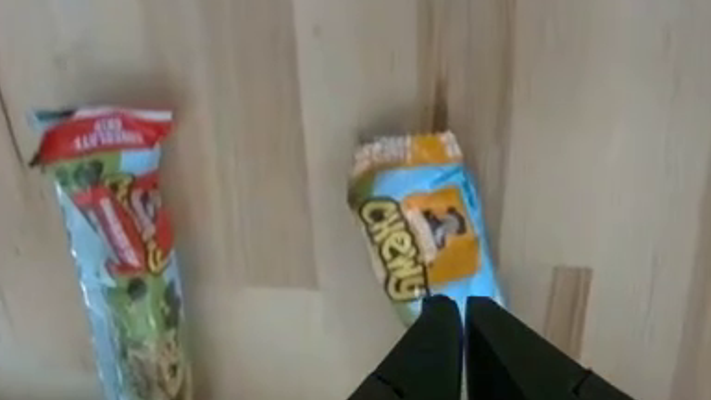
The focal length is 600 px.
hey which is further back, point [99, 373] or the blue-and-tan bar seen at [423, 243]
point [99, 373]
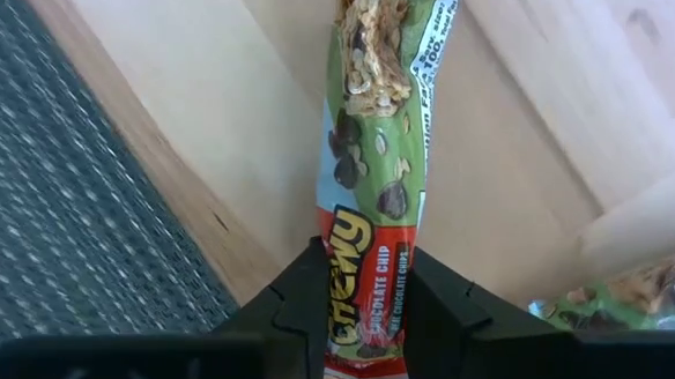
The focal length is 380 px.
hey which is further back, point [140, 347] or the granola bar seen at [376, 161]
the granola bar seen at [376, 161]
